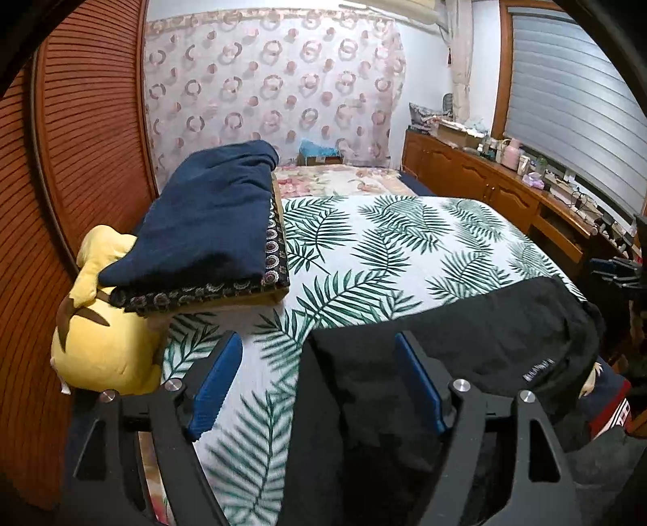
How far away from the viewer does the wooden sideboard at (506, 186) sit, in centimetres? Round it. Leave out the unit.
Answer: 113
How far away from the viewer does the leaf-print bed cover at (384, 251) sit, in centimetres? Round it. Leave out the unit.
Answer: 33
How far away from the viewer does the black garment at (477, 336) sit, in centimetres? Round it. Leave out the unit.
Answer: 21
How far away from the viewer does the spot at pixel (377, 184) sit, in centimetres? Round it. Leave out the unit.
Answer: 125
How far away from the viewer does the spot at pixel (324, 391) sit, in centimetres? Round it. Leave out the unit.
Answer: 17
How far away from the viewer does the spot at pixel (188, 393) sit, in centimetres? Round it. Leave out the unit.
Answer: 7
